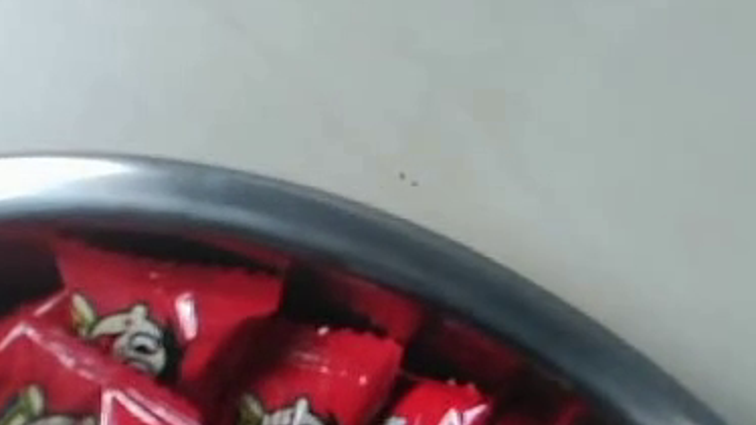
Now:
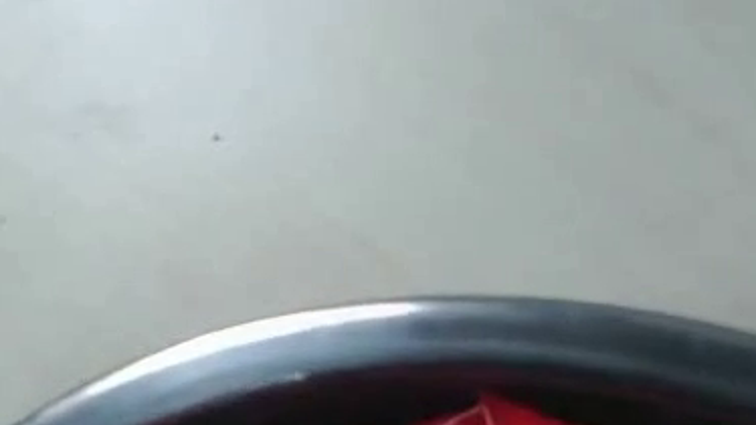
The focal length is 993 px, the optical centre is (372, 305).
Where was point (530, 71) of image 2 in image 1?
[132, 3]
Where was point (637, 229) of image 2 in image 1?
[225, 138]
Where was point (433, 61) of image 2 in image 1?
out of view
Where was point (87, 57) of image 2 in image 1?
out of view
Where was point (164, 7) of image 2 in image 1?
out of view
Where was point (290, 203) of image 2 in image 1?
out of view
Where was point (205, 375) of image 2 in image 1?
out of view
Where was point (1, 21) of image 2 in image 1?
out of view
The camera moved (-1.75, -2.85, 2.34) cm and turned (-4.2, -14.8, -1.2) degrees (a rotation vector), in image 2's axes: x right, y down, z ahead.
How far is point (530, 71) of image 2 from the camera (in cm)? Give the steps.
Same point in image 1: (132, 3)
Lens distortion: small
Corrected for the turn = (132, 3) rotated by (4.2, 14.8, 1.2) degrees = (398, -72)
Disparity in y = -72 - 71 = -143 px
Pixels from centre = -72 - 305 = -377 px
Depth = (focal length * move down - pixels from centre * move ahead) / disparity = (993 * (-2.85) - (-377) * 2.34) / (-143) = (-2830.05 - (-882.18)) / (-143) = -1947.87 / (-143) = 13.6 cm
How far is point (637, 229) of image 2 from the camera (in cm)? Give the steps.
Same point in image 1: (225, 138)
Lens distortion: small
Corrected for the turn = (225, 138) rotated by (4.2, 14.8, 1.2) degrees = (487, 62)
Disparity in y = 62 - 229 = -167 px
Pixels from centre = 62 - 305 = -243 px
Depth = (focal length * move down - pixels from centre * move ahead) / disparity = (993 * (-2.85) - (-243) * 2.34) / (-167) = (-2830.05 - (-568.62)) / (-167) = -2261.43 / (-167) = 13.5 cm
